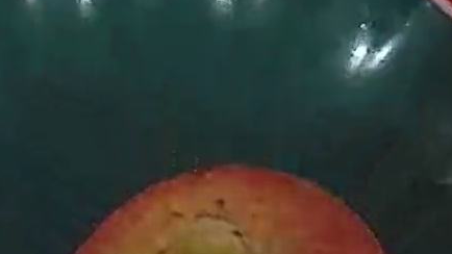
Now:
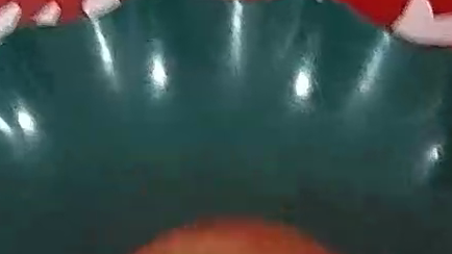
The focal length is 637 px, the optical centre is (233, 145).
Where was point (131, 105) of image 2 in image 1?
[53, 28]
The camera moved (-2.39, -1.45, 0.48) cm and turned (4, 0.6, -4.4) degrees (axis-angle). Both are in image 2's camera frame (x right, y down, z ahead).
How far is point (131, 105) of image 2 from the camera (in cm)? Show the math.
Match in image 1: (53, 28)
Lens distortion: too large to triangulate
Estimated depth: about 17.6 cm
